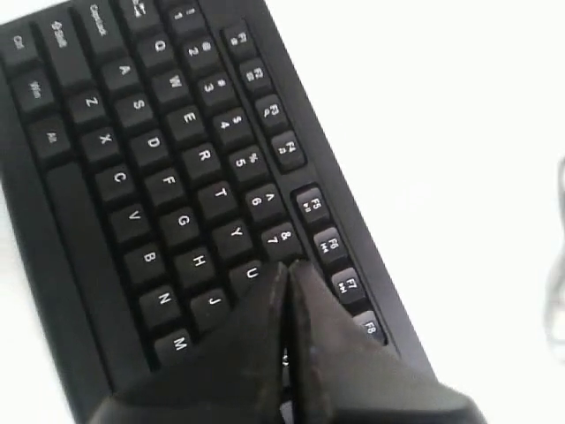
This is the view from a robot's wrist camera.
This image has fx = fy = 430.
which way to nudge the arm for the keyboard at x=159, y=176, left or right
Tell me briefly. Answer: Hmm, left.
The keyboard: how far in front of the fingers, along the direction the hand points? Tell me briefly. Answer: 8.2 cm in the pointing direction.
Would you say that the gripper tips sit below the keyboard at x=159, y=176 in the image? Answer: Yes.
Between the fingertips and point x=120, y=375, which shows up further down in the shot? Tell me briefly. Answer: In the shot, point x=120, y=375 appears further down.
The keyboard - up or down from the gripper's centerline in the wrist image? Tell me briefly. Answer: Up.
